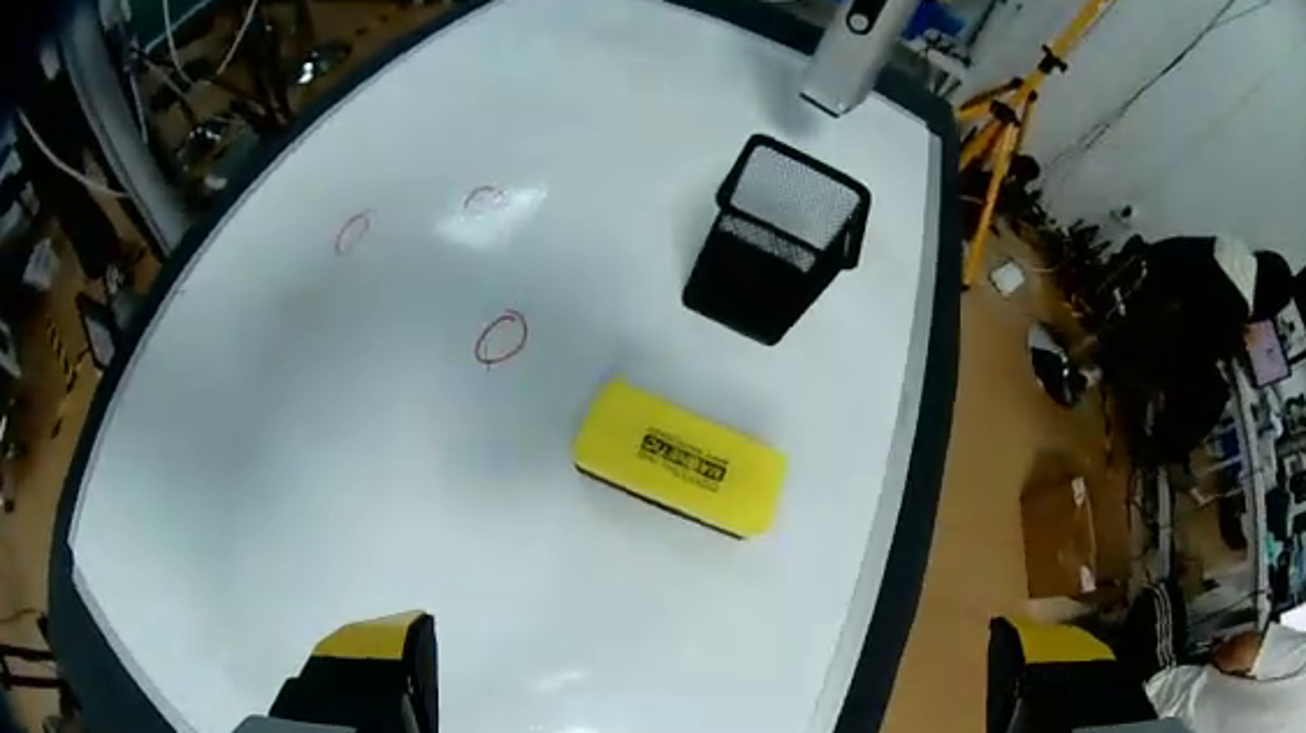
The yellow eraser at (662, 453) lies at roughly 250 mm from the camera.
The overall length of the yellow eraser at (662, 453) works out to 109 mm.
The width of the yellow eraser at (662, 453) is 51 mm.
